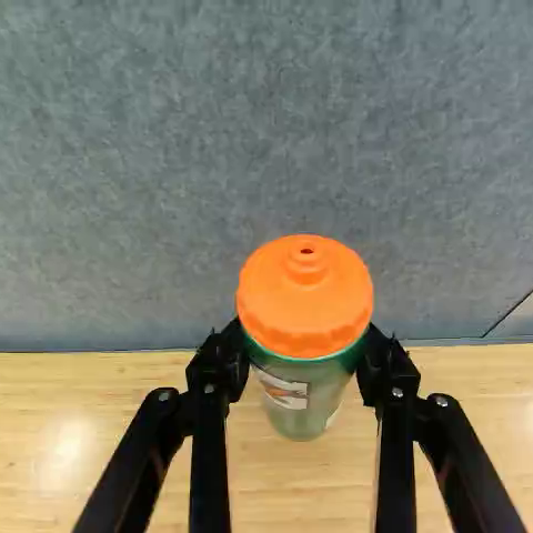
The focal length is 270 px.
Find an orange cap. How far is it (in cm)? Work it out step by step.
Pixel: (305, 289)
Opposite edges: (237, 296), (372, 296)
Apparent span = 372 - 237 = 135 px
Actual span: about 6.4 cm
Depth = focal length * actual span / apparent span = 270 * 6.4 / 135 = 12.8 cm
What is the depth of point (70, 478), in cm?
26.0
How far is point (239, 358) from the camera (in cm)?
14.4
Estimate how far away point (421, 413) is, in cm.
12.0
